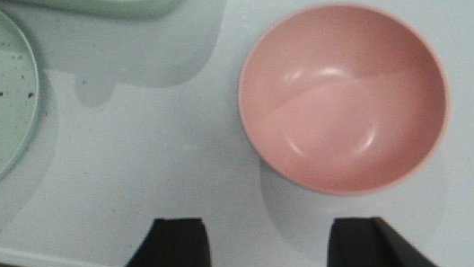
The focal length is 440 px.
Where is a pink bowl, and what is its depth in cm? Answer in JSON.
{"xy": [342, 95], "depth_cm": 33.8}
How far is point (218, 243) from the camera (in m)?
0.319
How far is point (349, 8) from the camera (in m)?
0.311
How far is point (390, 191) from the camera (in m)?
0.328
